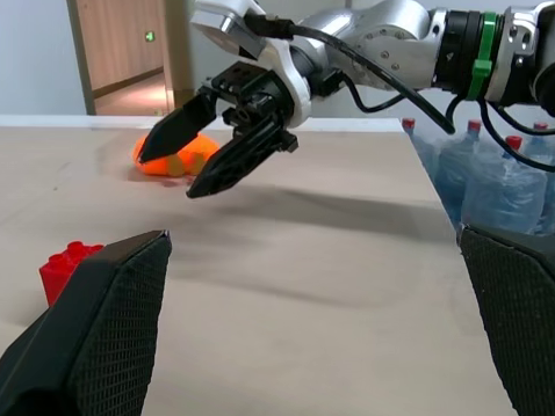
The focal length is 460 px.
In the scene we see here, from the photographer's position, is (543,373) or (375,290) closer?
(543,373)

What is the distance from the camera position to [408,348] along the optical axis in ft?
0.800

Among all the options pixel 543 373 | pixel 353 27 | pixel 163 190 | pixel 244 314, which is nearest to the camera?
pixel 543 373

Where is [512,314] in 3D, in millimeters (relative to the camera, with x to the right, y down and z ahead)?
(41, 19, 80)

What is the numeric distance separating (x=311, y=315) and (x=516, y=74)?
22.5cm

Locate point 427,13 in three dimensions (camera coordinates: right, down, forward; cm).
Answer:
(11.1, -14.4, 33.9)

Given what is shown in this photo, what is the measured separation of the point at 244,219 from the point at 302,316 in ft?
0.464

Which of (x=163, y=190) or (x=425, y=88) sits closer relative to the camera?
(x=425, y=88)

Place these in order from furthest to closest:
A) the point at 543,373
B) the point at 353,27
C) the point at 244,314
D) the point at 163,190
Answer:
the point at 163,190
the point at 353,27
the point at 244,314
the point at 543,373

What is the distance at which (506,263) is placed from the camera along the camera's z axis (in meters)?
0.082

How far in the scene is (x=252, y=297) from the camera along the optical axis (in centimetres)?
28.9

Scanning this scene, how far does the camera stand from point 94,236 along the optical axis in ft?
1.212

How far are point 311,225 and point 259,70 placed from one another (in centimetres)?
13.2

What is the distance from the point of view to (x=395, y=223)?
387 millimetres

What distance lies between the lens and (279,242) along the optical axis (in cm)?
35.6

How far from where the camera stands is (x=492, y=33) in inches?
12.71

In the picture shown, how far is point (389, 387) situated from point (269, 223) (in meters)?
0.193

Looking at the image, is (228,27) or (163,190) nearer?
(228,27)

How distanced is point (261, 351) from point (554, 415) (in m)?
0.188

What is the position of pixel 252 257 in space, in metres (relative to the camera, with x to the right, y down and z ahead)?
(-0.018, 0.036, 0.333)

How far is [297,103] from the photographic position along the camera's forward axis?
0.337m

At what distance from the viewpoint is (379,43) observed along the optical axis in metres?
0.341

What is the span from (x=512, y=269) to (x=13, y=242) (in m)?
0.382
